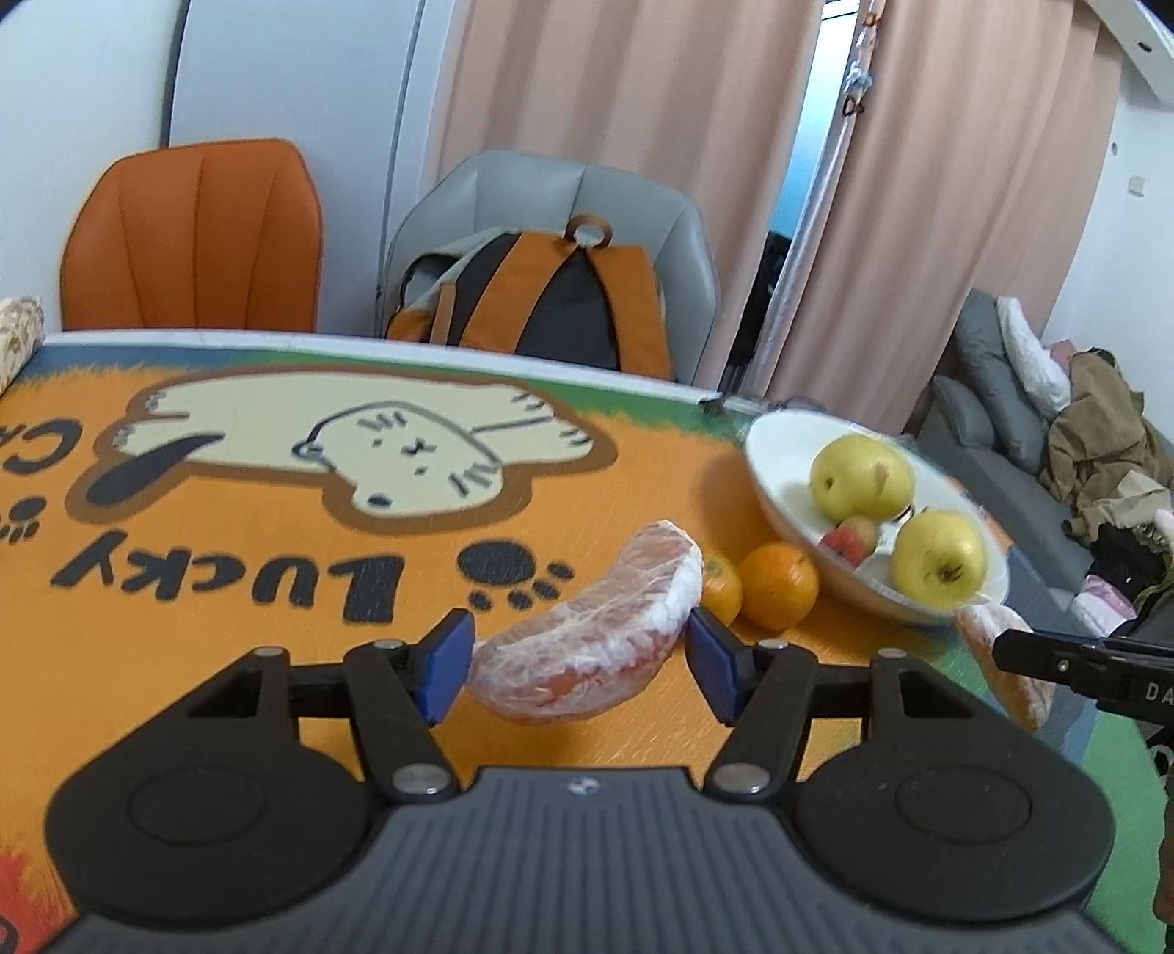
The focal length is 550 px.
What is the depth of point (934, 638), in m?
0.268
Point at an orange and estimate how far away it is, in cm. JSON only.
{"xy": [780, 581], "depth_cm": 23.7}
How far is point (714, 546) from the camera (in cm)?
29.6
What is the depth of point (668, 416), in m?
0.413
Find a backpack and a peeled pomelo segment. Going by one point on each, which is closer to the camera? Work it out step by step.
Backpack: at (548, 296), depth ≈ 64.5 cm
Peeled pomelo segment: at (580, 657), depth ≈ 12.7 cm
Compare the depths: 12.7 < 64.5
Closer: peeled pomelo segment
